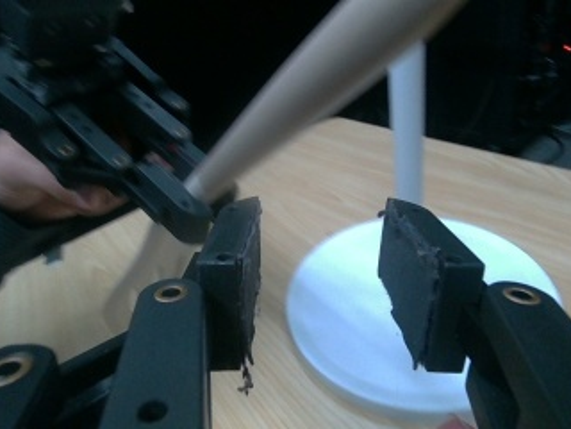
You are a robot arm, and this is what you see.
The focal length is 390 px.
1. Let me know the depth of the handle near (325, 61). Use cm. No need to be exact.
roughly 9 centimeters
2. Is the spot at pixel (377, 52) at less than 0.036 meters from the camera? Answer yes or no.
no
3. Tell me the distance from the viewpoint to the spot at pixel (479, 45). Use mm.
roughly 1474 millimeters
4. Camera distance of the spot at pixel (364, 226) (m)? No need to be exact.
roughly 0.41 meters
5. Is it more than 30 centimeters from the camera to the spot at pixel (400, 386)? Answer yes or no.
no
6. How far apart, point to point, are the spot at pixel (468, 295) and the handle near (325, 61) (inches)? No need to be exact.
roughly 2 inches
